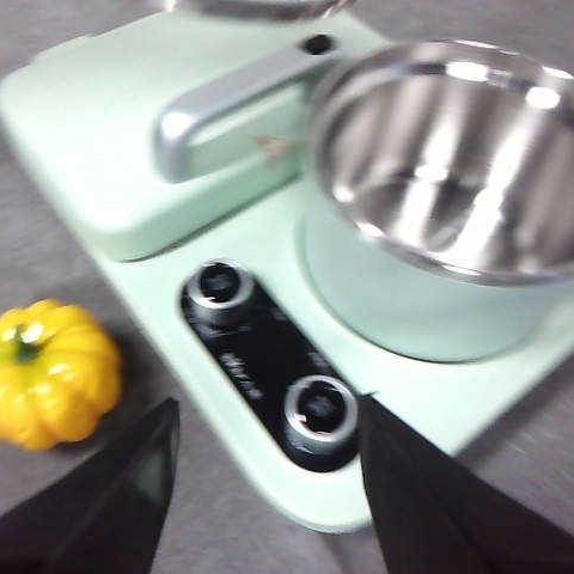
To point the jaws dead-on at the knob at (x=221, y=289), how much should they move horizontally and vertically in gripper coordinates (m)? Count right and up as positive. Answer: [-0.025, -0.036]
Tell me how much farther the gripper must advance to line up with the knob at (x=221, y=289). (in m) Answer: 0.167
